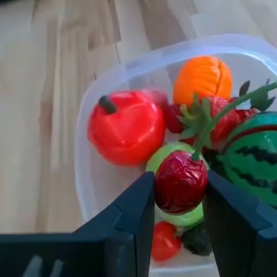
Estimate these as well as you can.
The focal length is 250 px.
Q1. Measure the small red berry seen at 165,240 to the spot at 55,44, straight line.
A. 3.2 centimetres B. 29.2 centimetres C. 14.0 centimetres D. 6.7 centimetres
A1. B

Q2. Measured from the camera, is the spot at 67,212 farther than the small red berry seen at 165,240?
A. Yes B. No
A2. A

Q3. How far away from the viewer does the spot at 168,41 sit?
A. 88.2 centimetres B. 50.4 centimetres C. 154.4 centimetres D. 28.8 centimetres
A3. D

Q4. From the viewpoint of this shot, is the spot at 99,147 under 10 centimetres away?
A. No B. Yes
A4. A

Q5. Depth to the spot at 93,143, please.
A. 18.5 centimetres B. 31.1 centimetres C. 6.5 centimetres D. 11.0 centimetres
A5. A

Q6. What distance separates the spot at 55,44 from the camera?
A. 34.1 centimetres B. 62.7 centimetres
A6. A

